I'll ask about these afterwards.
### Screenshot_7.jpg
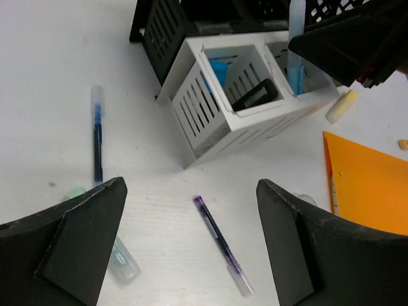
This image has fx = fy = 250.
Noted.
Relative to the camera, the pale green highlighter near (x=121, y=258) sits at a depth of 27 cm.
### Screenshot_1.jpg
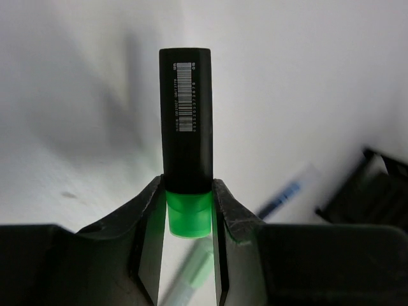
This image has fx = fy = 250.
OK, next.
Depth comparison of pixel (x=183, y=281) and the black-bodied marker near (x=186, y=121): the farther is pixel (x=183, y=281).
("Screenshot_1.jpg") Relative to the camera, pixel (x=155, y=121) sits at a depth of 17 cm.
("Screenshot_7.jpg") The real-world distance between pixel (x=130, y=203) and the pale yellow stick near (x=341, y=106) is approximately 47 cm.
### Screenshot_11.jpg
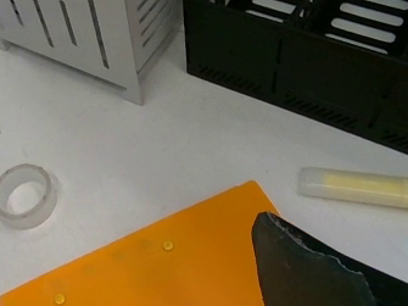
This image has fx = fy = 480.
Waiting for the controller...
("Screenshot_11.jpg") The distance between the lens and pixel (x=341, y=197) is 38 cm.
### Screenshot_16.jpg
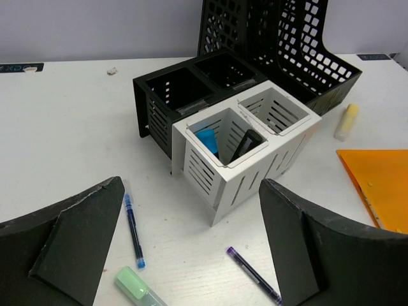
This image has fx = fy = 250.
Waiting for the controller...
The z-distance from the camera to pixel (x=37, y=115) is 48 cm.
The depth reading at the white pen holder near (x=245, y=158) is 30 cm.
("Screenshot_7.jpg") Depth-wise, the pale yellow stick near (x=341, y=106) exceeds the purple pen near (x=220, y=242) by 19 cm.
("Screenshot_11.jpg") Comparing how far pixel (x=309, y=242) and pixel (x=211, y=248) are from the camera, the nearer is pixel (x=309, y=242).
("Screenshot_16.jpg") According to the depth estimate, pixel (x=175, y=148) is 36 cm from the camera.
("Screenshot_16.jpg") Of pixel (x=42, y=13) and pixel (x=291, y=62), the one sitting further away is pixel (x=291, y=62).
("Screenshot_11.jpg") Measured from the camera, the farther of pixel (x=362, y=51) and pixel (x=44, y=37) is pixel (x=44, y=37).
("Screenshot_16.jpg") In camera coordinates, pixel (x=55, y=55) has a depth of 58 cm.
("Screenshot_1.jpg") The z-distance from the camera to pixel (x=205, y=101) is 12 cm.
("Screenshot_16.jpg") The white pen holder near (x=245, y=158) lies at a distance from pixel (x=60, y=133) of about 35 cm.
